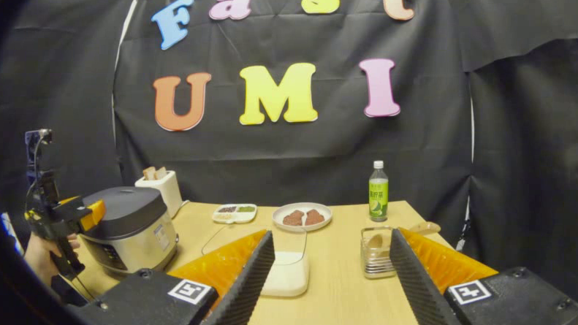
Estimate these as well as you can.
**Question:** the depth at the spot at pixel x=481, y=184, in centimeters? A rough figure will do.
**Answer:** 83 centimeters

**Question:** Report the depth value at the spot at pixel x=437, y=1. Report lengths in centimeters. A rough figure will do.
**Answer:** 76 centimeters

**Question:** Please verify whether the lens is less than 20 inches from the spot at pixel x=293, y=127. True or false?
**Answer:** false

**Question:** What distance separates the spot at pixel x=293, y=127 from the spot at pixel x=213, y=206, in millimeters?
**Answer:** 516 millimeters

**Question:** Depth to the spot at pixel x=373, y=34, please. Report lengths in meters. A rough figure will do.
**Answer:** 0.89 meters

